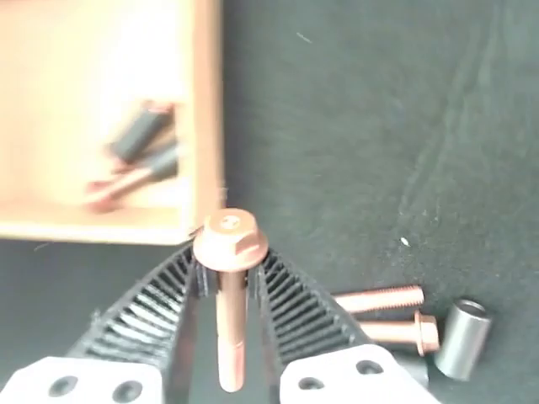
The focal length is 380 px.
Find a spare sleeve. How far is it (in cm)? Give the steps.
Location: (463, 339)
Opposite edges: (448, 376), (476, 303)
Apparent size = sqrt((476 - 448)^2 + (376 - 303)^2) = 78 px
Actual size: about 4.1 cm
Depth = focal length * actual size / apparent size = 380 * 4.1 / 78 = 20.0 cm
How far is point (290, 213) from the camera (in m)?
0.216
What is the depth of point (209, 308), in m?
0.249
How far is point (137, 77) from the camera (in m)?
0.222
